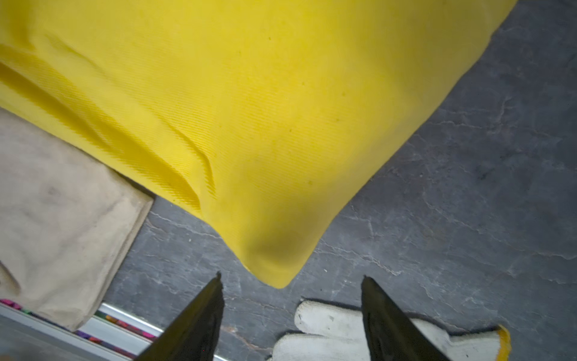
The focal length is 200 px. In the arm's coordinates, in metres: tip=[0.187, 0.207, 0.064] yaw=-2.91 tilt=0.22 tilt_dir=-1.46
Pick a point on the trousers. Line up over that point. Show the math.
Trousers: pixel (249, 93)
Spot straight below the gripper: (287, 232)
Error right in the picture ≈ -0.020 m
Error up in the picture ≈ 0.086 m
Picture right, in the arm's axes = (cos(yaw), sin(yaw)) = (cos(-2.91), sin(-2.91)) = (-0.973, -0.230)
Picture up, in the arm's axes = (-sin(yaw), cos(yaw)) = (0.230, -0.973)
Move = error right × picture right + error up × picture up = -0.020 × (-0.973, -0.230) + 0.086 × (0.230, -0.973) = (0.039, -0.079) m
Goal = tip + move = (0.187, 0.207) + (0.039, -0.079) = (0.226, 0.128) m
Distance to move = √(0.039² + (-0.079)²) = 0.088 m
Already lined up (within 0.02 m)? 0.088 ≥ 0.02, so no
